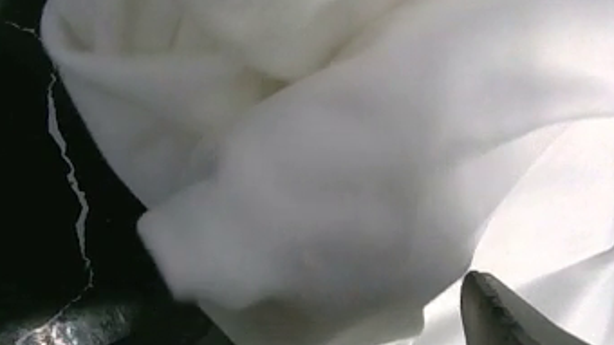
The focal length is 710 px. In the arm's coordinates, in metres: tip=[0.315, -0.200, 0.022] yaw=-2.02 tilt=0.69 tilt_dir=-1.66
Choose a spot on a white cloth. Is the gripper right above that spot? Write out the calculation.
White cloth: at (381, 11)
Spot straight below the gripper: (353, 289)
Offset right in the picture ≈ 0.008 m
Offset up in the picture ≈ 0.058 m
Picture right, in the arm's axes = (cos(yaw), sin(yaw)) = (cos(-2.02), sin(-2.02)) = (-0.434, -0.901)
Picture up, in the arm's axes = (-sin(yaw), cos(yaw)) = (0.901, -0.434)
Move = offset right · picture right + offset up · picture up = 0.008 · (-0.434, -0.901) + 0.058 · (0.901, -0.434) = (0.049, -0.032) m
Target = tip + move = (0.315, -0.200) + (0.049, -0.032) = (0.364, -0.232) m
Distance to move = √(0.049² + (-0.032)²) = 0.059 m
Lined up (within 0.02 m)? 0.059 ≥ 0.02, so no
